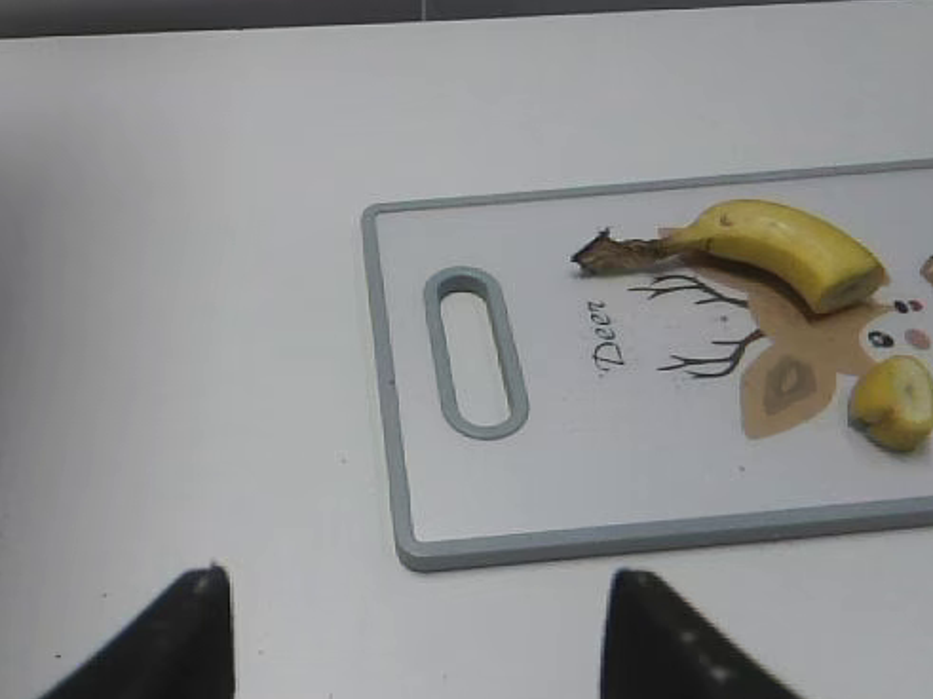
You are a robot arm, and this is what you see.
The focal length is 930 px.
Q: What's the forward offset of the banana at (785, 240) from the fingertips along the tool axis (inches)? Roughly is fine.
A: 14 in along the approach axis.
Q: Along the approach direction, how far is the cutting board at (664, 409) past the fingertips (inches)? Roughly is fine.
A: 12 in more.
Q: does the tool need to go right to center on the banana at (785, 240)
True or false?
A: True.
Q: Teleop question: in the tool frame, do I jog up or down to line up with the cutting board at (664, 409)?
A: The gripper should go down.
